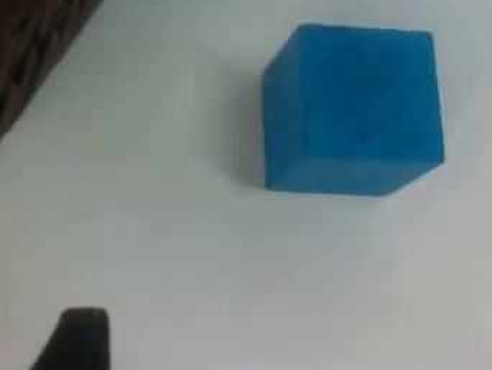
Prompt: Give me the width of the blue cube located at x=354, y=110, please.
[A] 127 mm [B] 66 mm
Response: [B] 66 mm

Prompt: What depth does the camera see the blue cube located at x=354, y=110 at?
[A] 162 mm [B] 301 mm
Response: [B] 301 mm

